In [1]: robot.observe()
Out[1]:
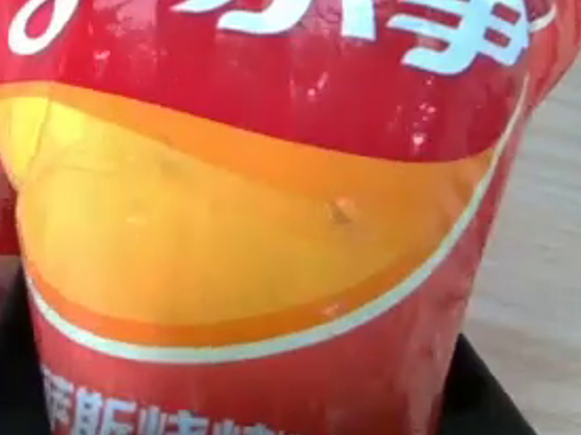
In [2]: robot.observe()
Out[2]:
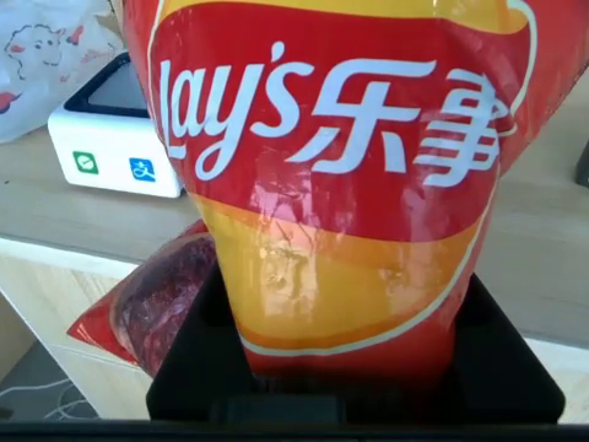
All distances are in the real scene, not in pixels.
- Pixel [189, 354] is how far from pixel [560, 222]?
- 27.6 cm.
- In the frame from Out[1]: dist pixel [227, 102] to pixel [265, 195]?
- 0.9 cm.
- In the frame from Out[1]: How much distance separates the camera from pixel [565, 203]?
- 19.6 cm.
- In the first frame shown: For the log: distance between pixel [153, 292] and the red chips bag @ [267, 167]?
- 1.5 cm.
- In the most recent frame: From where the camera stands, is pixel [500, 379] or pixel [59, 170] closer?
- Pixel [500, 379].
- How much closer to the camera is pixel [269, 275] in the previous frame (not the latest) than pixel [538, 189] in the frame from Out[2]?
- 23.0 cm.
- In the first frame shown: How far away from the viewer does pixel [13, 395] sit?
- 7.8 cm.
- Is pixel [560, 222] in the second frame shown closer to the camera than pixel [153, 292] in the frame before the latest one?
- No.
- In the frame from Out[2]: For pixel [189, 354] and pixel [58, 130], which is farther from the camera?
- Pixel [58, 130].
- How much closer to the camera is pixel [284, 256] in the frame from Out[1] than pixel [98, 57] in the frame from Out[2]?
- 37.6 cm.
